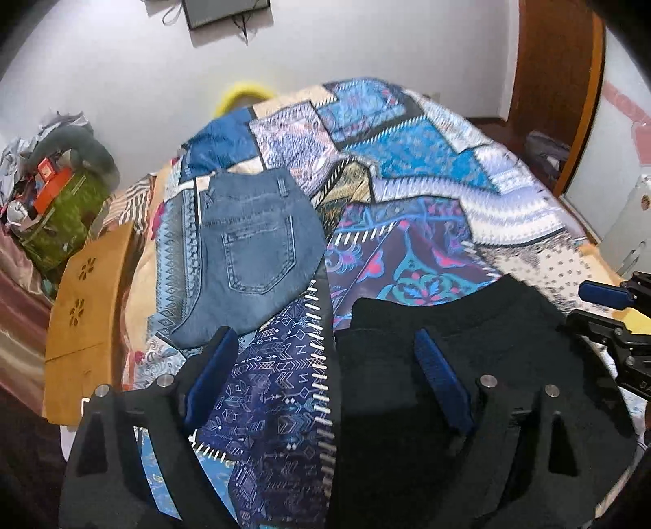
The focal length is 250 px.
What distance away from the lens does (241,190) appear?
43.3 centimetres

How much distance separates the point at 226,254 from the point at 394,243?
0.256m

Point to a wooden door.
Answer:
(553, 81)

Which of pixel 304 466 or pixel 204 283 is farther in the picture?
pixel 204 283

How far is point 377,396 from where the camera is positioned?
11.4 cm

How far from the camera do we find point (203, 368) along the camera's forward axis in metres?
0.080

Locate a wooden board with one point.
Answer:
(86, 293)

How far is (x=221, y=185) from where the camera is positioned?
42.9cm

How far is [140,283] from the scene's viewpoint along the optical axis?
351mm

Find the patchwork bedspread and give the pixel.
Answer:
(407, 146)

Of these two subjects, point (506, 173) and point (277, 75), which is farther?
point (277, 75)

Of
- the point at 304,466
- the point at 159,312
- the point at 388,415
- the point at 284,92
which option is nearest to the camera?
the point at 388,415

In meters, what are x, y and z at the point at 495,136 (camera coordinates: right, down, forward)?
(1.356, -1.011, 1.489)

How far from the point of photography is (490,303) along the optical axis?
156 mm

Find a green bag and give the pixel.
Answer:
(61, 215)

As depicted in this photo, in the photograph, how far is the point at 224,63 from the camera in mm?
888

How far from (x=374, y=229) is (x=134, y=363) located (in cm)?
46.3

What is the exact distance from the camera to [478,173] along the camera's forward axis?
15.51 inches

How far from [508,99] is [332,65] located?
5.385 ft

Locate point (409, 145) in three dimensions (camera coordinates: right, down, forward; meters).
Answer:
(0.176, -0.247, 0.468)

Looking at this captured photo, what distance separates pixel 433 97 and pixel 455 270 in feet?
5.761
